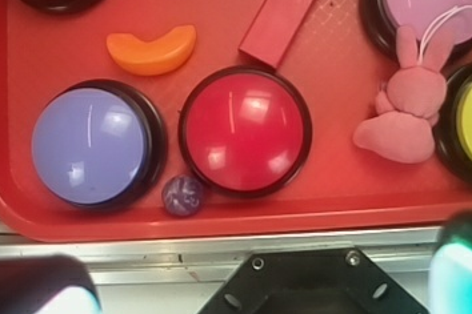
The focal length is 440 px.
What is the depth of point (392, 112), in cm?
27.1
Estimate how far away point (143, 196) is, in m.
0.29
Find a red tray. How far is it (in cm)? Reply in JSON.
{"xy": [0, 39], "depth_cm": 29.4}
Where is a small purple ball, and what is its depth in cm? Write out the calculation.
Location: (183, 194)
Edges: (182, 174), (182, 216)
Apparent size = 216 − 174 = 42 px
Actual size ≈ 2.6 cm
Distance = focal length × actual size / apparent size = 440 × 2.6 / 42 = 27.2 cm
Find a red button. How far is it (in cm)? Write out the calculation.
Location: (246, 129)
Edges: (183, 110), (307, 152)
Apparent size = √((307 − 183)² + (152 − 110)²) = 131 px
Actual size ≈ 8.2 cm
Distance = focal length × actual size / apparent size = 440 × 8.2 / 131 = 27.5 cm
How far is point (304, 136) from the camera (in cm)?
27.8
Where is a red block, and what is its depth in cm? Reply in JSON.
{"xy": [290, 0], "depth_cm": 28.8}
